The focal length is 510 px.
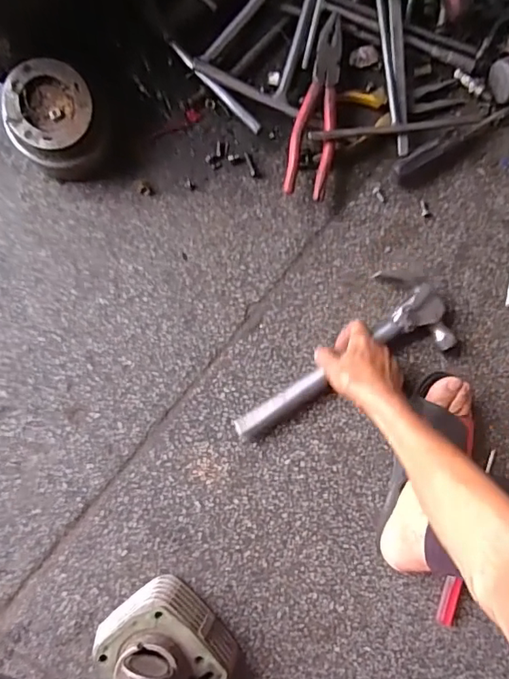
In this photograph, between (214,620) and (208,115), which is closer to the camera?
(214,620)

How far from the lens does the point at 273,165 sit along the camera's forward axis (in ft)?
2.073

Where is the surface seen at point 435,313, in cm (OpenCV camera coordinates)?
(21.5, -2.7, 58.9)

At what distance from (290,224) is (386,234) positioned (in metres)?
0.118

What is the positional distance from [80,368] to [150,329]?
94 mm

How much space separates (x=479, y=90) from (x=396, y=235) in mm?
194

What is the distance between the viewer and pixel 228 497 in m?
0.596

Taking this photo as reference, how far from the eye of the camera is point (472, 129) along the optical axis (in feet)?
2.057

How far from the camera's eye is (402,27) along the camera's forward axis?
0.611m

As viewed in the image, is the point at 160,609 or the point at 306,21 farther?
the point at 306,21

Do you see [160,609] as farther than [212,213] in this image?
No

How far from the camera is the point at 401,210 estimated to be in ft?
2.059

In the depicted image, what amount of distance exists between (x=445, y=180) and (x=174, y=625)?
1.988 ft

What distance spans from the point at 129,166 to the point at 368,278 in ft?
1.007

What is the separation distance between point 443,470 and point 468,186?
399mm

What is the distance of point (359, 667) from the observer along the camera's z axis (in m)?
0.571

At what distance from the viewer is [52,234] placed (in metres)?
0.629

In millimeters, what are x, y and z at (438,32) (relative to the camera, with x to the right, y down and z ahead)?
(217, -349, 630)

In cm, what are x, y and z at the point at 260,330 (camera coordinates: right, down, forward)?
(0.9, -0.6, 61.8)

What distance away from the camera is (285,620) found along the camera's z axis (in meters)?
0.578

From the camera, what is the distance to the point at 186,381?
0.613m
